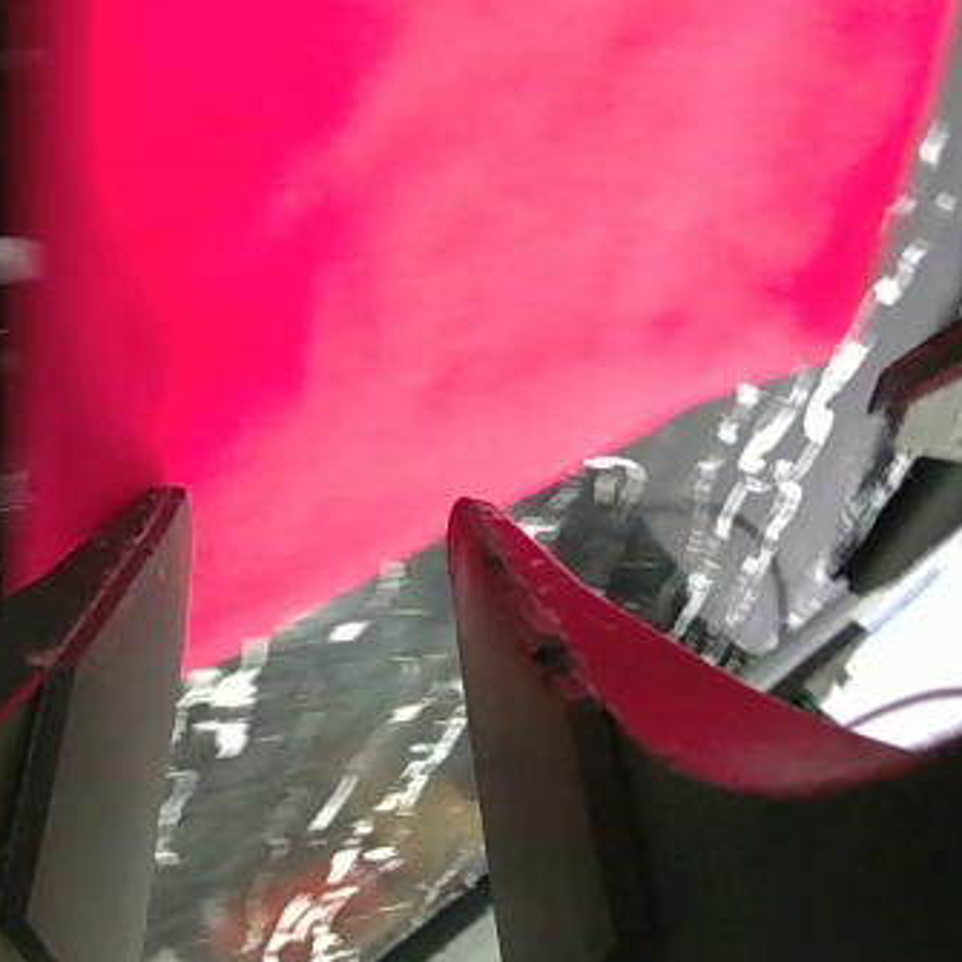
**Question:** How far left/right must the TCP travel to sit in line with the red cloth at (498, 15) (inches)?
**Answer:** My estimate is 0.9 in to the right.

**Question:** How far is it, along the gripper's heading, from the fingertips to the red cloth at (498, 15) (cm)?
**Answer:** 5.4 cm along the approach axis.

